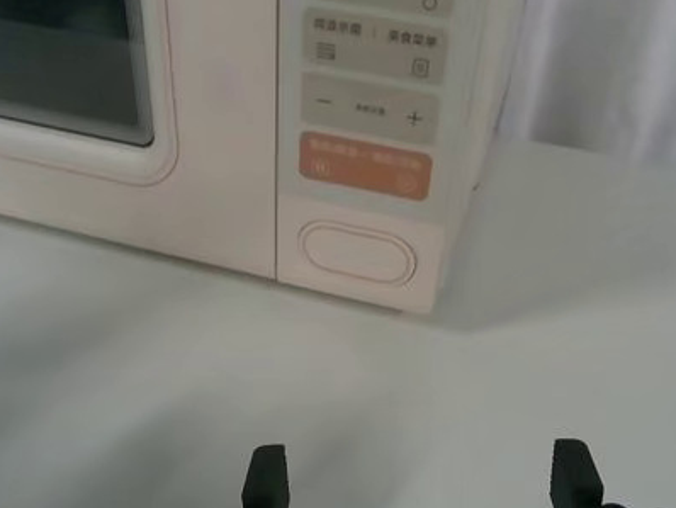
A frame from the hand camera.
- the oval button seen at column 357, row 254 depth: 13 inches.
- viewer distance to the orange key seen at column 367, row 165: 12 inches.
- pixel column 416, row 254 z distance from camera: 12 inches.
- pixel column 315, row 245 z-depth: 13 inches.
- 3D dist the oval button seen at column 357, row 254 to pixel column 318, row 112: 3 inches.
- pixel column 591, row 354–the orange key seen at column 367, row 165 distance: 6 inches.
